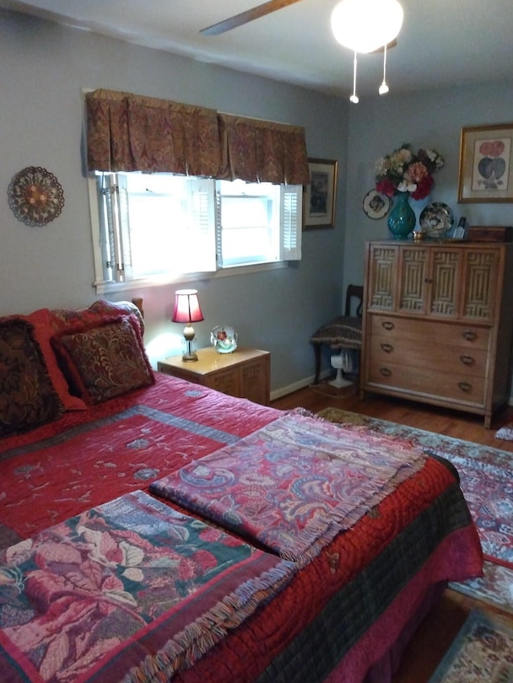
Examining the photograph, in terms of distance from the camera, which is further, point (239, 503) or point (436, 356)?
point (436, 356)

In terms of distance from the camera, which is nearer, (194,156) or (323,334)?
(194,156)

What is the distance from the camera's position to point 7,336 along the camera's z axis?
2.29 m

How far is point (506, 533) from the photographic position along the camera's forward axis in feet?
8.43

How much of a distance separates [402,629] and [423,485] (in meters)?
0.47

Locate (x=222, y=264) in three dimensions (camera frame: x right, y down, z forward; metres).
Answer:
(-0.24, -0.54, 3.79)

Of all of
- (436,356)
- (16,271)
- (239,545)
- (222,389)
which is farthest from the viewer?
(436,356)

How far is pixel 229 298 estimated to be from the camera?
3916 mm

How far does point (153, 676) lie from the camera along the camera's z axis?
104cm

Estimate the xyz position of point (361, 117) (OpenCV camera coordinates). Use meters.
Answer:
(0.90, -1.92, 4.65)

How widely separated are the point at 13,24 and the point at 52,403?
1.76 m

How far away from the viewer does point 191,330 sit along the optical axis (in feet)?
11.1

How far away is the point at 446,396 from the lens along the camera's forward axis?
3.96 meters

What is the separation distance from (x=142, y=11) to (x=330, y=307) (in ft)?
9.75

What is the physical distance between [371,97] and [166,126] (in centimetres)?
218

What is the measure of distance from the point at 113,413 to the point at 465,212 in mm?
3161

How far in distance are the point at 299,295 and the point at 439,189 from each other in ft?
4.57

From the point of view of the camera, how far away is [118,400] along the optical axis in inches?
102

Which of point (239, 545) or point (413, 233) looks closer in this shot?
point (239, 545)

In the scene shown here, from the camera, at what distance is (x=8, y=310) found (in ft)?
8.83

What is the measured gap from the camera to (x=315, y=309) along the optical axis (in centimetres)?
477

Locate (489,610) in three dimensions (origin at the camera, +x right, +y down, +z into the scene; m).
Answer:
(0.91, 1.05, 2.10)

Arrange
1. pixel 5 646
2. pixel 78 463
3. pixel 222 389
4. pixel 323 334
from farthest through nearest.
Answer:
pixel 323 334, pixel 222 389, pixel 78 463, pixel 5 646
